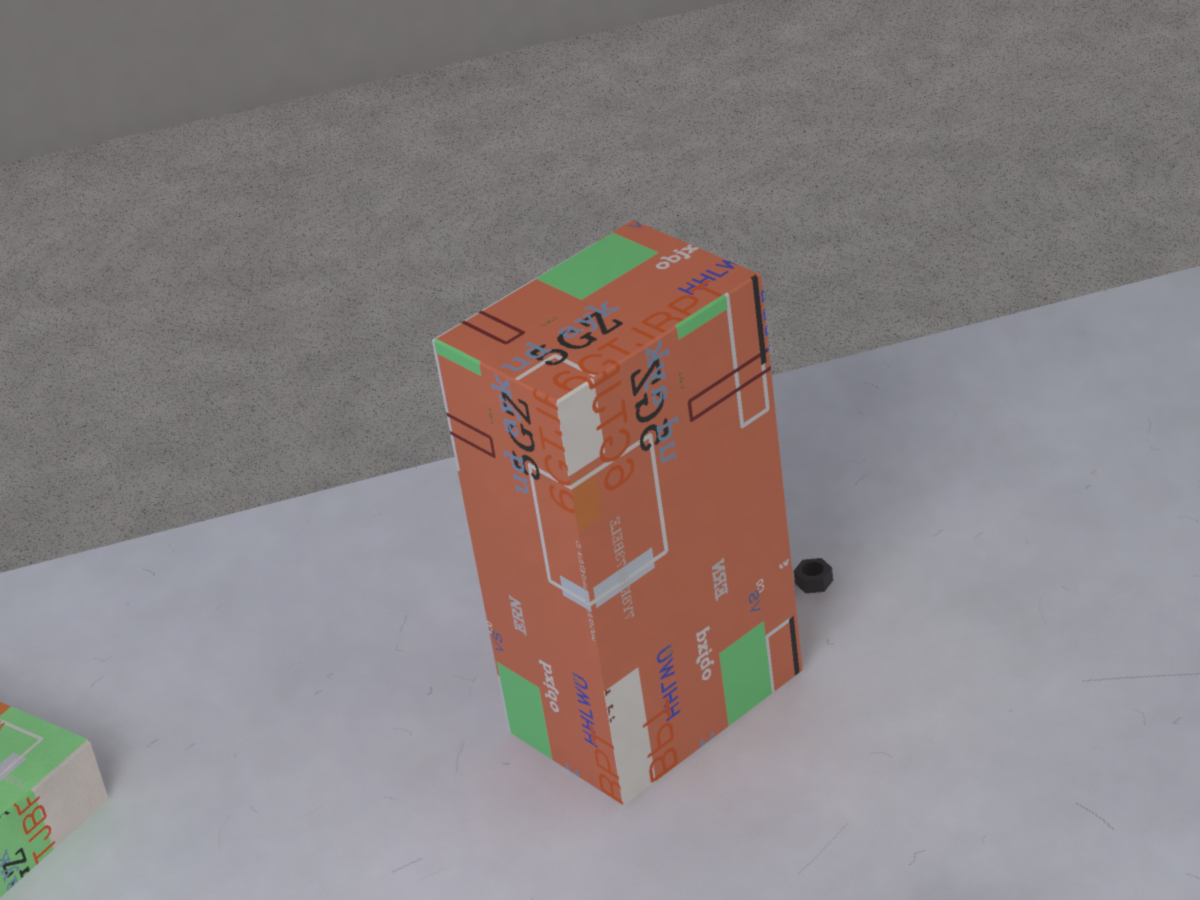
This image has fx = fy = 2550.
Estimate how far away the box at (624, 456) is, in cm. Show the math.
Real span ~ 18.6 cm
Opposite edges: (584, 249), (684, 758)
Span in the image = sqrt((684 - 584)**2 + (758 - 249)**2) = 519 px
Depth = focal length * real span / span in the image = 2550 * 18.6 / 519 = 91.4 cm
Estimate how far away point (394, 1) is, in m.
3.219
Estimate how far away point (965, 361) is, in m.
1.089
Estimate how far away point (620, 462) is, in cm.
82.5
